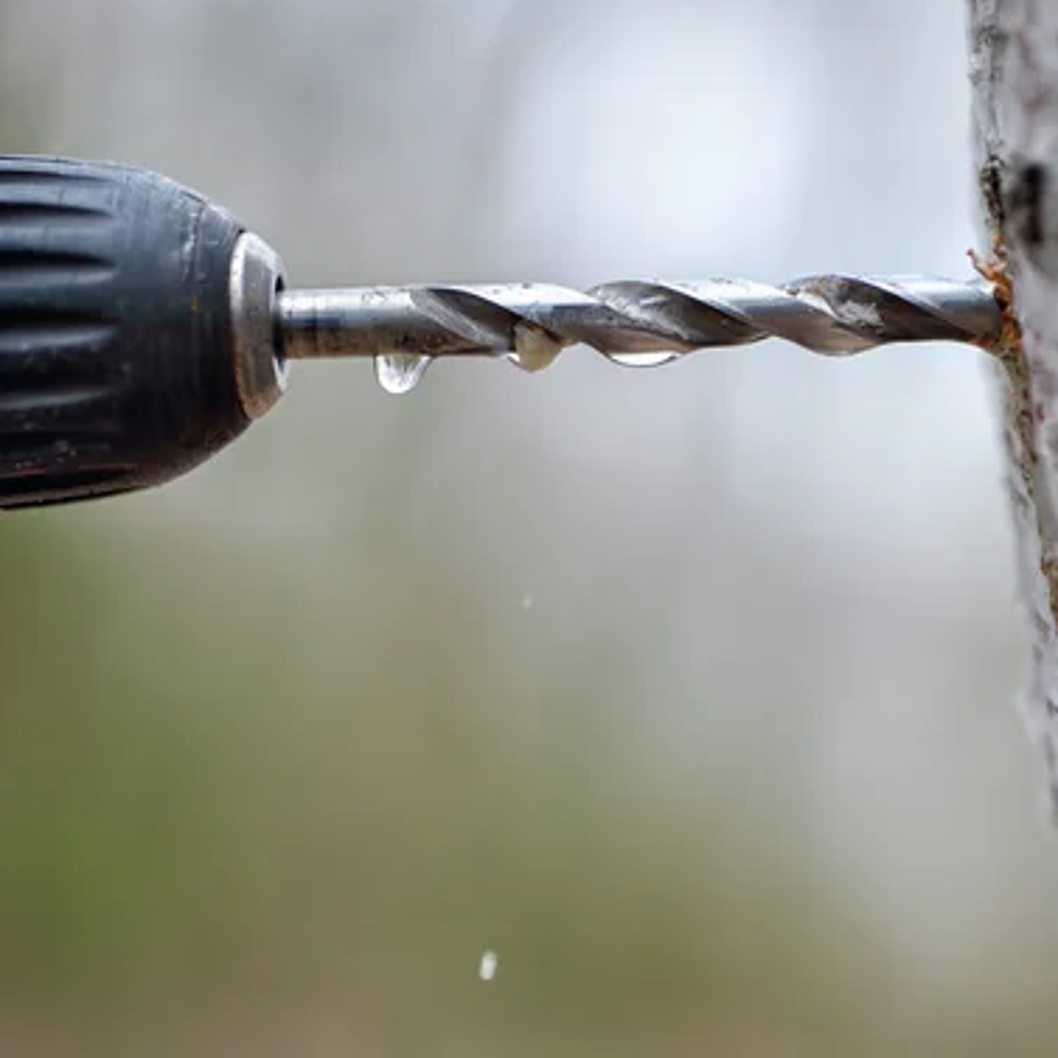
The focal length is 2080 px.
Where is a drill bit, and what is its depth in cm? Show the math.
Pixel: (627, 321)
Endpoints: (279, 326), (997, 310)
Size in the image = sqrt((997 - 279)^2 + (326 - 310)^2) = 718 px
Actual size: about 8.5 cm
Distance = focal length * actual size / size in the image = 2080 * 8.5 / 718 = 24.6 cm
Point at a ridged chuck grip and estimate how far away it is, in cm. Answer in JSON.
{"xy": [9, 329], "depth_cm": 23.5}
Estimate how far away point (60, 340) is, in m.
0.235
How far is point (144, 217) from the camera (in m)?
0.240
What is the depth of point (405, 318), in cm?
24.5
